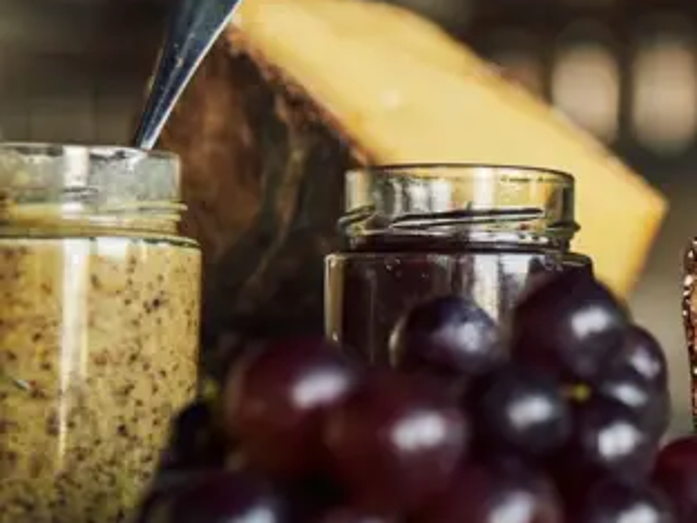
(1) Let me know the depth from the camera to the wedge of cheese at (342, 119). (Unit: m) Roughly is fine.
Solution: 0.72 metres.
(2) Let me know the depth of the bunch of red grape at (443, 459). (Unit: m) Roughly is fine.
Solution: 0.51 metres.
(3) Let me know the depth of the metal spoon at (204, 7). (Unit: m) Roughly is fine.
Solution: 0.64 metres.
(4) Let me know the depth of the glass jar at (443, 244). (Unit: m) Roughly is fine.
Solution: 0.61 metres.
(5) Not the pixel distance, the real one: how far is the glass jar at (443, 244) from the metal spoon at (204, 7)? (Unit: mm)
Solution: 76 millimetres.
